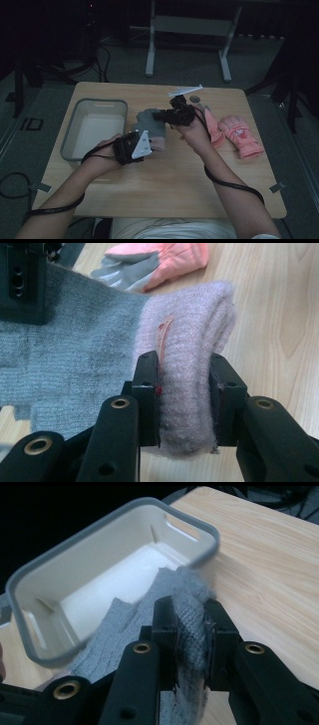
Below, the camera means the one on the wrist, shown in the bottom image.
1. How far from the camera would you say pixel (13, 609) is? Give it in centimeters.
27.7 centimeters
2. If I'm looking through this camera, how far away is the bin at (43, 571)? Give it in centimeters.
34.3 centimeters
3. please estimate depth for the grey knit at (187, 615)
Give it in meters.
0.089 meters
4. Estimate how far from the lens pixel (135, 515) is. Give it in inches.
15.0 inches
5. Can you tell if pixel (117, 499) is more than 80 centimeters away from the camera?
yes
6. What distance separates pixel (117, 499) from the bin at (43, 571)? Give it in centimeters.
111.9 centimeters
